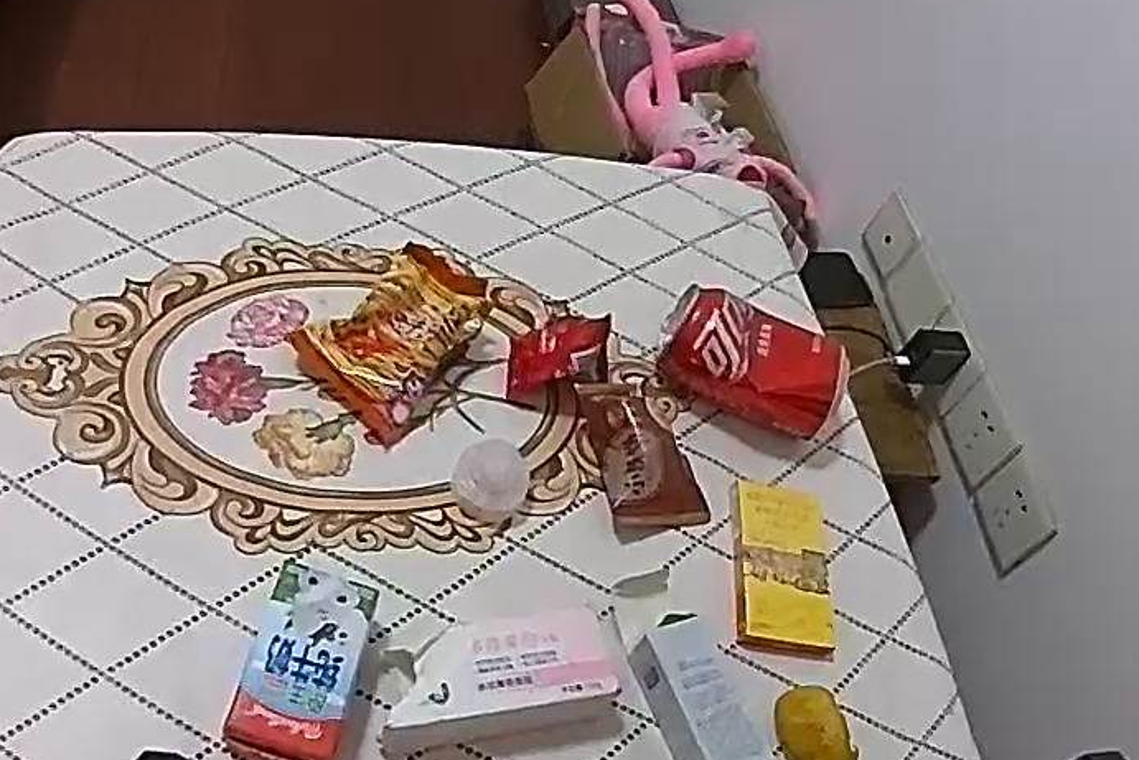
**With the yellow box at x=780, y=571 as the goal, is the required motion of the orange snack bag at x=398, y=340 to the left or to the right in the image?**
right

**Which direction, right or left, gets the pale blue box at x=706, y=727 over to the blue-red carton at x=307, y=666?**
left

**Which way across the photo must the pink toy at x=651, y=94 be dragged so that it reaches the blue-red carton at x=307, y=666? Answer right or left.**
left

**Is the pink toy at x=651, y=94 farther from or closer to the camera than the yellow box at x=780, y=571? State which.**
farther

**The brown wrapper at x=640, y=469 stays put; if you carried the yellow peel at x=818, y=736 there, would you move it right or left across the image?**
left

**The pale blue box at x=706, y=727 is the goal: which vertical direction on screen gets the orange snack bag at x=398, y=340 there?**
down

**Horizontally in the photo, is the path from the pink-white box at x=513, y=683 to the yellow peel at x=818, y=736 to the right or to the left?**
right

